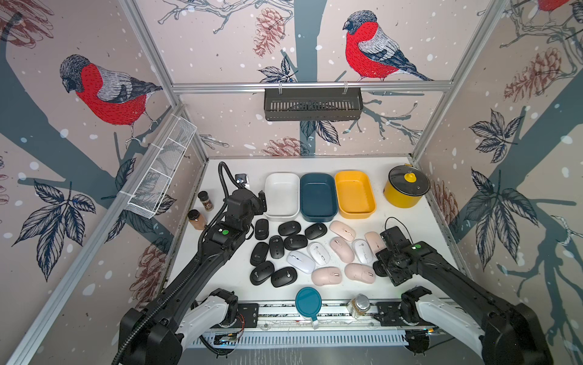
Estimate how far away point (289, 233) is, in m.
0.927
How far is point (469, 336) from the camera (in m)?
0.479
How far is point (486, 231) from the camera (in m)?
0.777
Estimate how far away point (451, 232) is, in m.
0.989
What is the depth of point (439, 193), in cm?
106.3
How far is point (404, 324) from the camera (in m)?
0.722
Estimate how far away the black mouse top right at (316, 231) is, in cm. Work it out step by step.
True span ≈ 10.1 cm
Edges: (304, 235), (327, 227)
Span in the image = √((327 - 304)² + (235 - 227)²) = 24 px
Focal length ≈ 220 px
Distance from the camera = focal length × true span / span in the image = 220 × 10.1 / 24 = 92.6 cm
